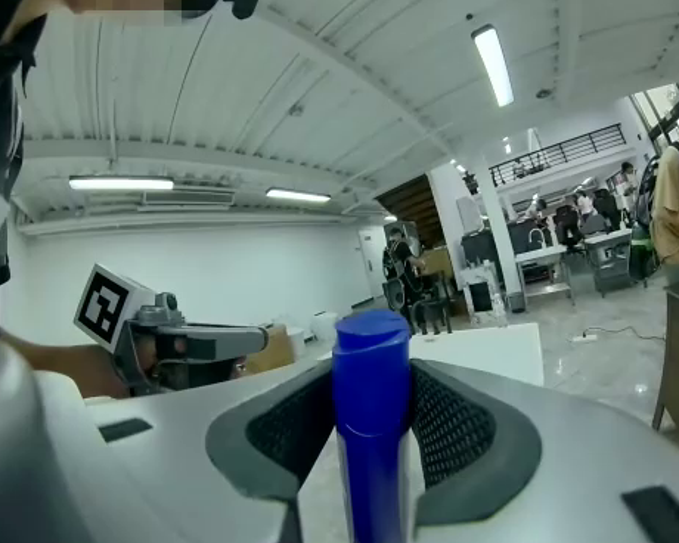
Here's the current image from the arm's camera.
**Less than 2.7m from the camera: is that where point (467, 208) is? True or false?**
False.

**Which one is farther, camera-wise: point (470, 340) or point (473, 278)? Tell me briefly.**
Point (473, 278), by depth.

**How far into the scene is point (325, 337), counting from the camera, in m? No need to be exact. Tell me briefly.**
The camera is 4.3m from point (325, 337).

